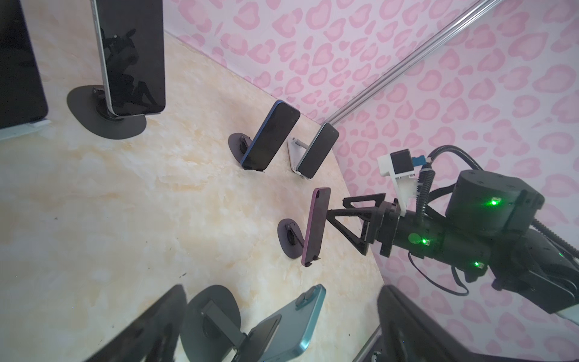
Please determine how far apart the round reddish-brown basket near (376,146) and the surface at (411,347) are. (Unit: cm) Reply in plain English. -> I can't find the round reddish-brown basket in this picture.
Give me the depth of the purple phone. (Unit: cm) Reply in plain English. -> From the viewpoint of this photo, the purple phone is 39.6 cm away.
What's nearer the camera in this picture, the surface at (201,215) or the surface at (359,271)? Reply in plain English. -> Comparing how far the surface at (201,215) and the surface at (359,271) are from the camera, the nearer is the surface at (201,215).
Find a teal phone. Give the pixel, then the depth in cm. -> (291,323), 20.2 cm
